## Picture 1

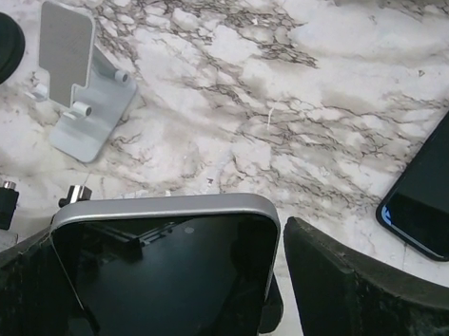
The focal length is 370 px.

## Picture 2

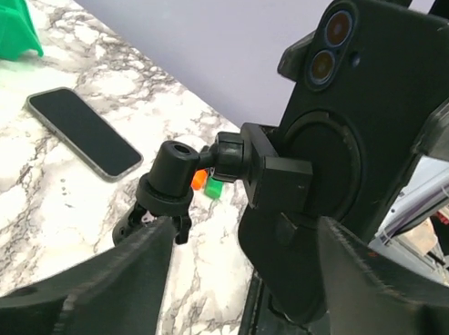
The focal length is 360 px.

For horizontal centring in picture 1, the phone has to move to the left.
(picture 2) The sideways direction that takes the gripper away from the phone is right.
